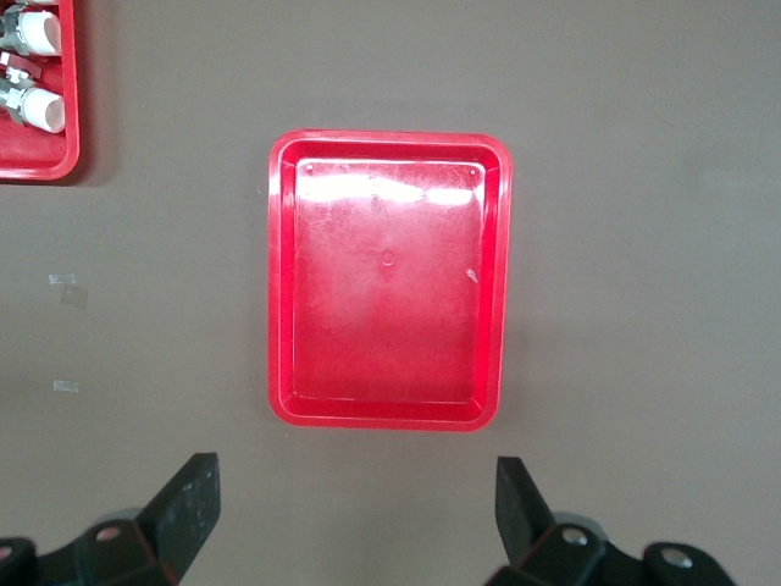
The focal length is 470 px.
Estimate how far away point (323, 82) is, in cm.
53.4
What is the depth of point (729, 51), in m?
0.52
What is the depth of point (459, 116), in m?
0.54
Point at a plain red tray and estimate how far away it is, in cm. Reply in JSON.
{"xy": [388, 222], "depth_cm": 54.8}
